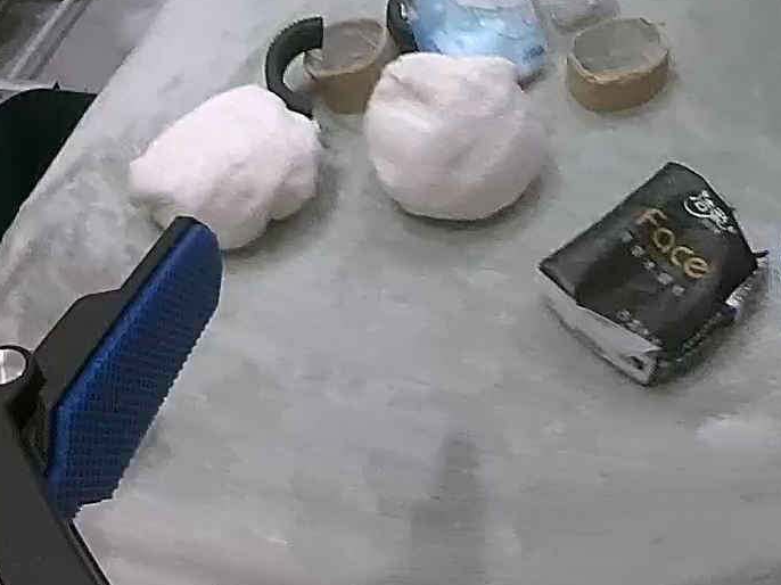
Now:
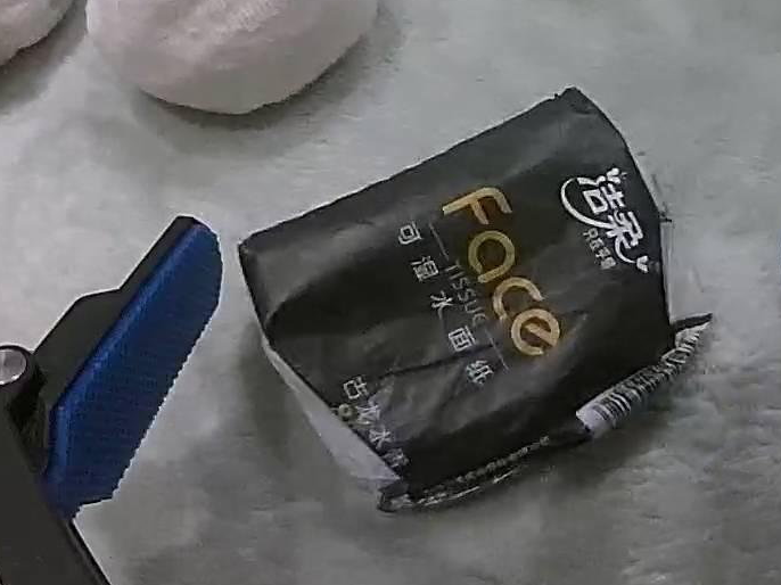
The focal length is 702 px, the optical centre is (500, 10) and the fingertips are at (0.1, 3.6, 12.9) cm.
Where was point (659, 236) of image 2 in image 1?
[734, 217]
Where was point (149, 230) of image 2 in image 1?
[455, 292]
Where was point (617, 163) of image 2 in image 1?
[704, 188]
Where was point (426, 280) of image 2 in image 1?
[639, 256]
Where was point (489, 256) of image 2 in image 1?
[663, 240]
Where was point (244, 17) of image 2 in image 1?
[497, 156]
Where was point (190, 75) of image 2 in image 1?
[469, 194]
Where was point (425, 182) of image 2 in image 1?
[621, 213]
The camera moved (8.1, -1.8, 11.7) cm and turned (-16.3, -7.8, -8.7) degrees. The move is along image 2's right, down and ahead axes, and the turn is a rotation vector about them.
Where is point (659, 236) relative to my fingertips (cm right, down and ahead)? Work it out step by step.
In image 1: (734, 217)
Lens distortion: too large to triangulate
Depth by eye ~ 11.8 cm
Right of the camera ~ 2.8 cm
Down from the camera ~ 4.0 cm
From the fingertips = (right, down, depth) - fingertips = (2.8, 4.0, 11.8) - (0.1, 3.6, 12.9) = (2.7, 0.4, -1.1) cm
Between the fingers? maybe
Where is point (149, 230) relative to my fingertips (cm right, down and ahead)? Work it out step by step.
In image 1: (455, 292)
Lens distortion: too large to triangulate
Depth by eye ~ 12.8 cm
Right of the camera ~ -7.3 cm
Down from the camera ~ 4.6 cm
From the fingertips = (right, down, depth) - fingertips = (-7.3, 4.6, 12.8) - (0.1, 3.6, 12.9) = (-7.4, 1.0, -0.1) cm
Between the fingers? no
